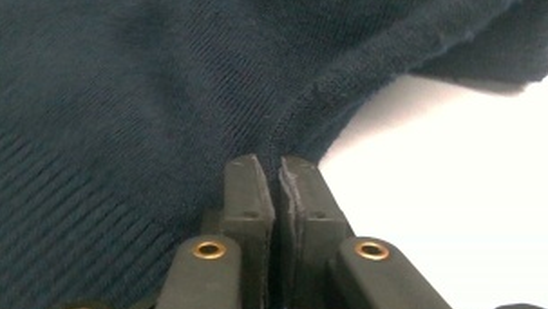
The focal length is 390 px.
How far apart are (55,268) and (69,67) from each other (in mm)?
99

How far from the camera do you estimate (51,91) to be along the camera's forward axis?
0.15 metres

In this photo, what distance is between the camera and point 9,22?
0.587 feet

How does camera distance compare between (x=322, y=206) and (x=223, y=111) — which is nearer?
(x=322, y=206)

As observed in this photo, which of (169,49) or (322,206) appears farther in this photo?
(169,49)

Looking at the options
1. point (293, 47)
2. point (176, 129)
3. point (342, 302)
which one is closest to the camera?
point (342, 302)

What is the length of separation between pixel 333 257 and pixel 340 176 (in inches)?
3.54

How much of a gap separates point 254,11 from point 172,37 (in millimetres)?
40

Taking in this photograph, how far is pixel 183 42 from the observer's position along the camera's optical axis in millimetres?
180

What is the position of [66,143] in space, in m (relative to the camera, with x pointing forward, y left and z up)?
(0.131, 0.073, 0.004)

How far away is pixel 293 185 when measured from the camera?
9.1 centimetres

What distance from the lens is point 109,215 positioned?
0.11 m

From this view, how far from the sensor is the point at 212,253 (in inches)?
2.74

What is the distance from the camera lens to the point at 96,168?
0.410 feet

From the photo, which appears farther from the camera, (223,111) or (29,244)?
(223,111)

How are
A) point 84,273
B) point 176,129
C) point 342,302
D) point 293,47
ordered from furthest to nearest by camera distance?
point 293,47 → point 176,129 → point 84,273 → point 342,302

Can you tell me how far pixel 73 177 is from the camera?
0.12 metres

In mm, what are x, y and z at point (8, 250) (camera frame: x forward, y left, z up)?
(98, 72, -26)

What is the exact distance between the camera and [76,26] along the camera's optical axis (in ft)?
0.60

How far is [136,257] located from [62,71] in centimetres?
9.9

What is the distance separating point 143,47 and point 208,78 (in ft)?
0.12

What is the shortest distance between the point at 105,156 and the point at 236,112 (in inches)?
2.11

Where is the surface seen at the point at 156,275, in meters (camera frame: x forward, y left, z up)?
(0.103, 0.032, -0.033)
